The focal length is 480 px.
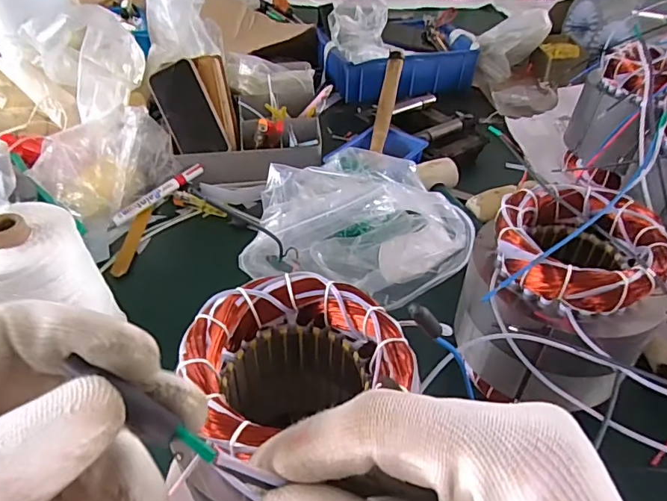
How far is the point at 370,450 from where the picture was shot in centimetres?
13.1

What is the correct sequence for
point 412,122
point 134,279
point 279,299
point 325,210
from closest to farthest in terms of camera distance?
point 279,299
point 325,210
point 134,279
point 412,122

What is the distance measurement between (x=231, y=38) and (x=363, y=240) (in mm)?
889

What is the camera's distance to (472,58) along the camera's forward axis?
1006mm

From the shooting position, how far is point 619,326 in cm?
37.3

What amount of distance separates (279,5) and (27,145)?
919 millimetres

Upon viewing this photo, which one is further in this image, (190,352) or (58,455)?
(190,352)

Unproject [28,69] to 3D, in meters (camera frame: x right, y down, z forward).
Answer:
(-0.452, -0.269, 0.718)

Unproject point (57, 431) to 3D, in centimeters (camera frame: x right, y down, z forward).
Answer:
(-6.8, 4.5, 11.9)

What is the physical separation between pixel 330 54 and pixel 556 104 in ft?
1.482

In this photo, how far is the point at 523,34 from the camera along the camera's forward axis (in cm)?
99.4

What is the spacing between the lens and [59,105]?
2.343 ft

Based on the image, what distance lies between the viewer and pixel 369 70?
0.939 m

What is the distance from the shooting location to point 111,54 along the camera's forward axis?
69.2cm

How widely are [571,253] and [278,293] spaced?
300mm

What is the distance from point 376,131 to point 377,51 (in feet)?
0.925

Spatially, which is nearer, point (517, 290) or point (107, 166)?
point (517, 290)

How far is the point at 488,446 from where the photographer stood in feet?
0.407

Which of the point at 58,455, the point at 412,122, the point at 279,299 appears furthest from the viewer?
the point at 412,122

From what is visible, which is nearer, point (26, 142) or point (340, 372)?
point (340, 372)

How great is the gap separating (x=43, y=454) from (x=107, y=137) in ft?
2.068

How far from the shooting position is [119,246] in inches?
25.39

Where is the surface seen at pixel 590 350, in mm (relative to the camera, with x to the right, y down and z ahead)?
(182, 71, 345)
